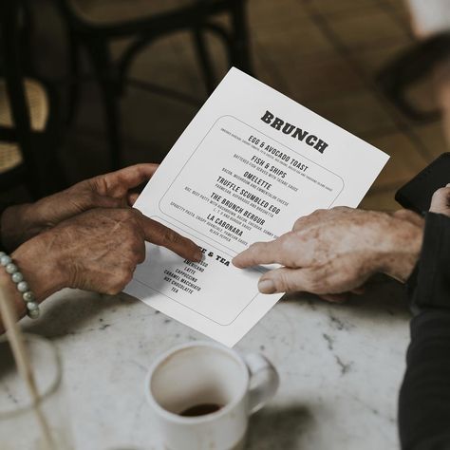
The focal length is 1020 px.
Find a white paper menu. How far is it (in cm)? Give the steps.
Location: (242, 199)
Edge pixels: (164, 311), (305, 108)
Apparent size = √((305 - 164)² + (311 - 108)²) = 247 px
Actual size ≈ 26.0 cm
Distance from the camera = focal length × actual size / apparent size = 1020 × 26.0 / 247 = 107.4 cm
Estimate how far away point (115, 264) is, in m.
1.047
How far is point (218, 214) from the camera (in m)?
1.078
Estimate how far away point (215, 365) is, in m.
0.885
